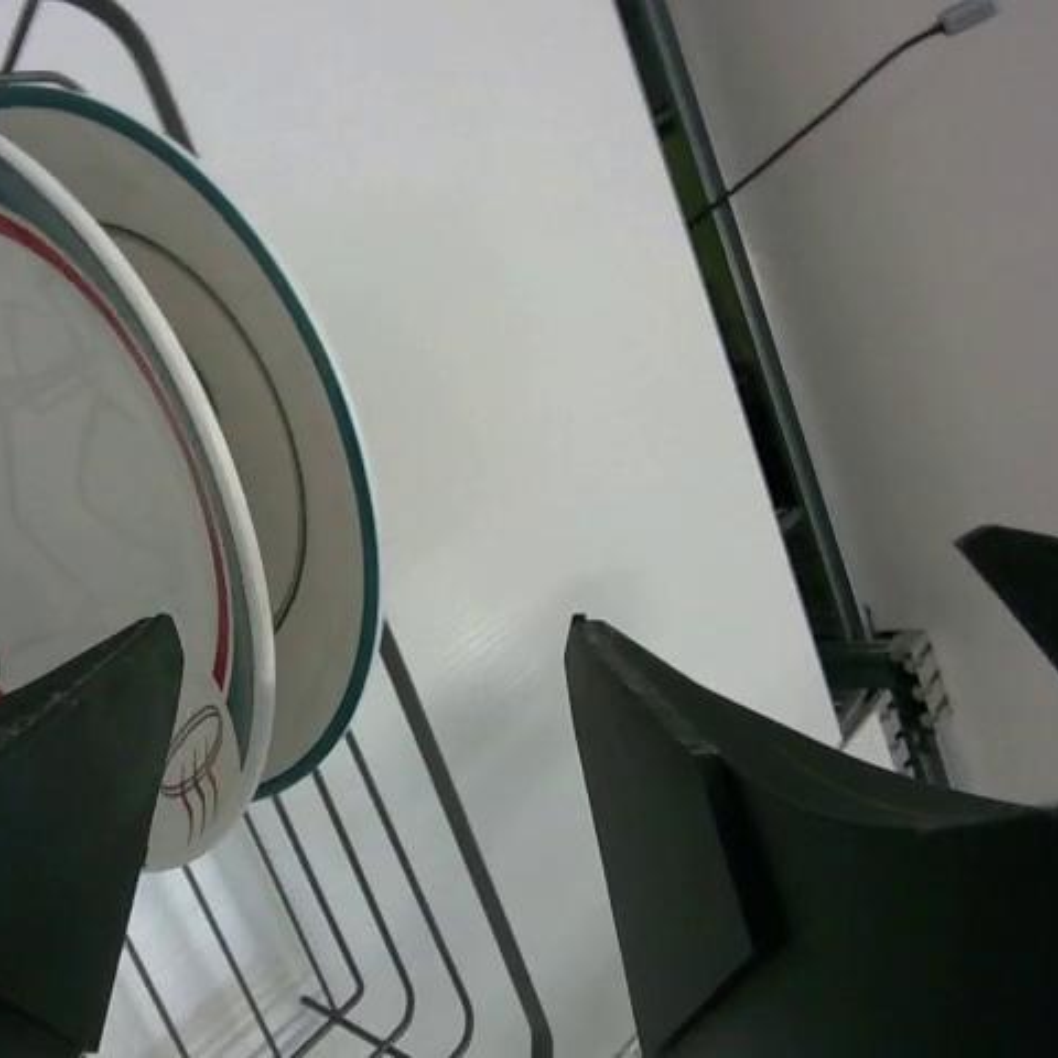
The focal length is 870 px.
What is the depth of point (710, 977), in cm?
7.7
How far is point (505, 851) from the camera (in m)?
0.465
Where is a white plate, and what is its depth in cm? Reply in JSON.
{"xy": [230, 303], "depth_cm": 18.4}
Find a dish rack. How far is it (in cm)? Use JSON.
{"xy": [327, 1008], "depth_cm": 38.5}
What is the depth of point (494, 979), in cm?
45.0
